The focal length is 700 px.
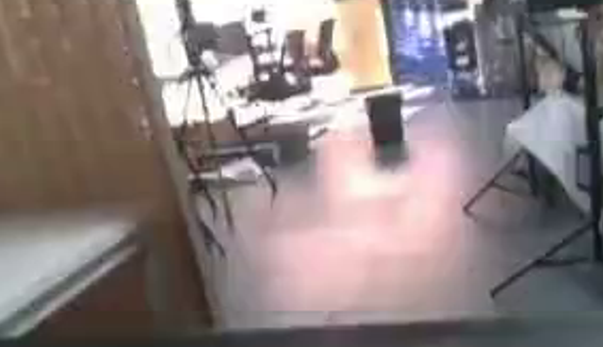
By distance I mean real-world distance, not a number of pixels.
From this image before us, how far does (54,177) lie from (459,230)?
221.8cm

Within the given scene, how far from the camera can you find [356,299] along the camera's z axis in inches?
108.76

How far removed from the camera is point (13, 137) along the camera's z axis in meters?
1.53

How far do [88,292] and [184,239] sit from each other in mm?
197

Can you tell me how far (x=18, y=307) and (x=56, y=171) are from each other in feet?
2.06

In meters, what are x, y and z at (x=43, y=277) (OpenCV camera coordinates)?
(-0.376, 0.152, 0.998)

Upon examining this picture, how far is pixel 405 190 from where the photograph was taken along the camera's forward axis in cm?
419.5

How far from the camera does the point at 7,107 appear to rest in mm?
1521

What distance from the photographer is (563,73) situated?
3849mm

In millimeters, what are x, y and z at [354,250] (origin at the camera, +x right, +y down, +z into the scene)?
(254, 374, 3344)

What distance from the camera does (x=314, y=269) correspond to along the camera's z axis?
3.19 metres

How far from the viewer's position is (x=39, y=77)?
1.47 metres

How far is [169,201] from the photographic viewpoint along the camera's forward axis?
1.28 m

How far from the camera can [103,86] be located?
1.41 m

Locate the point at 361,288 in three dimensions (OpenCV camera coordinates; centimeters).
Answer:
(24.5, 47.8, 285.4)
